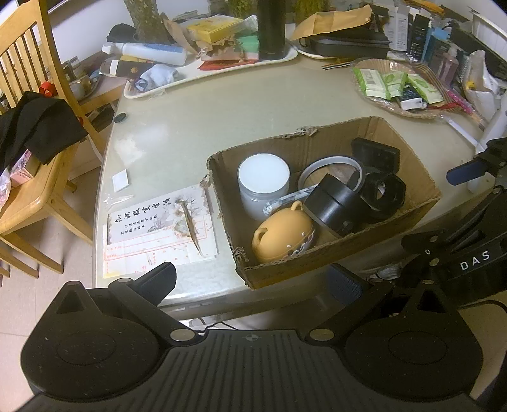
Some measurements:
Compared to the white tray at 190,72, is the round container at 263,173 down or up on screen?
down
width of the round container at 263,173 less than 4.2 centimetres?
No.
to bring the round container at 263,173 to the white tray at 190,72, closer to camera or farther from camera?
farther
